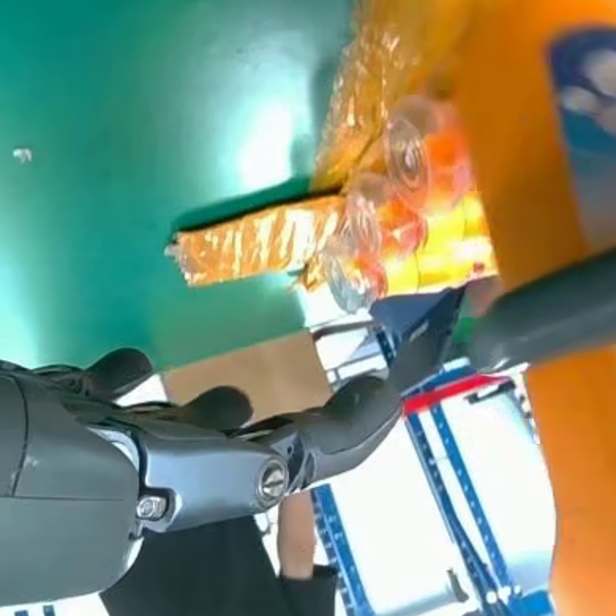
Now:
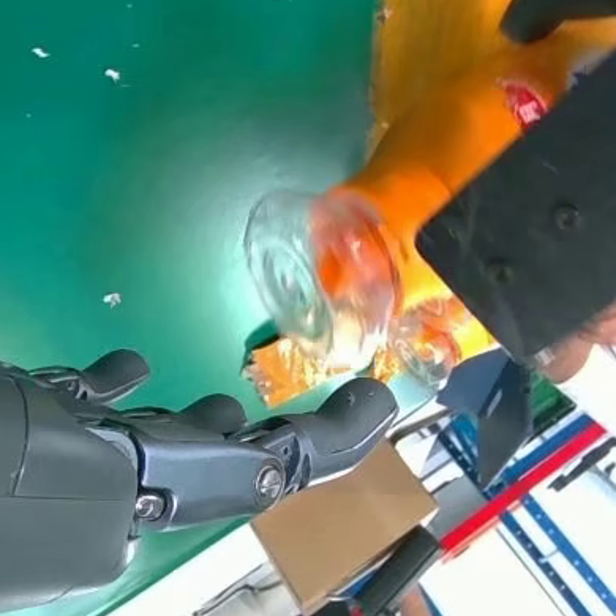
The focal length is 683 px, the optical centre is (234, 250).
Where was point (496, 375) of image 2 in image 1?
[428, 307]
